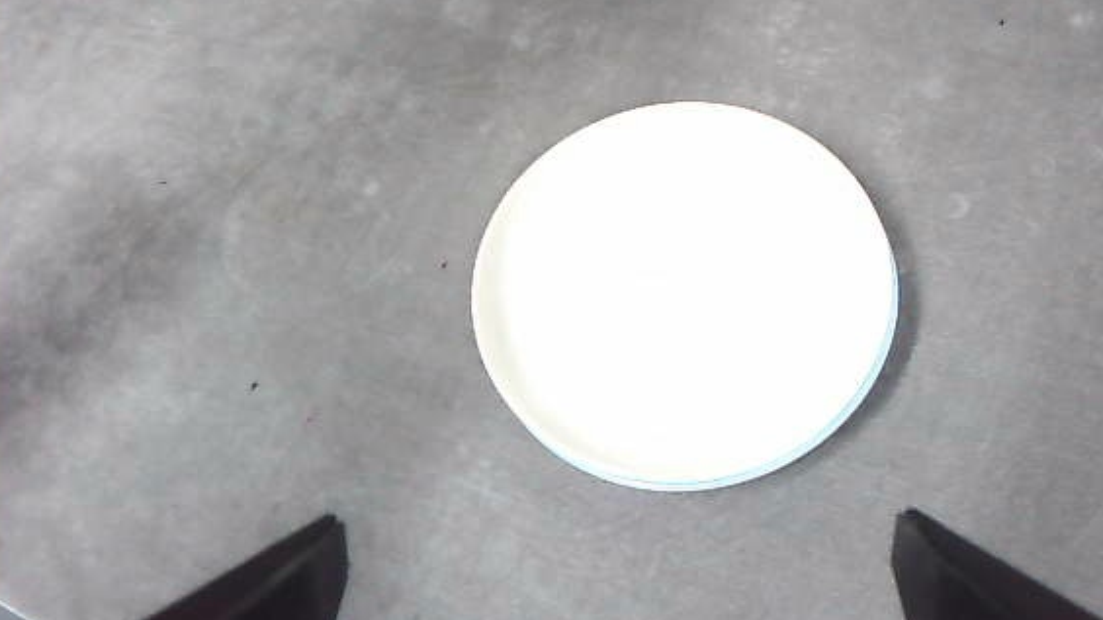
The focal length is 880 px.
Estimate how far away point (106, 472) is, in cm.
47.5
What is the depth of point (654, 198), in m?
0.48
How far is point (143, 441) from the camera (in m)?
0.48
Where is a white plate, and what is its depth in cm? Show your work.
Location: (685, 298)
Edges: (499, 388), (870, 203)
Size in pixels = sqrt((870 - 499)**2 + (388 - 203)**2) = 415 px
Physical size ~ 20.2 cm
Depth = focal length * physical size / size in pixels = 880 * 20.2 / 415 = 42.8 cm
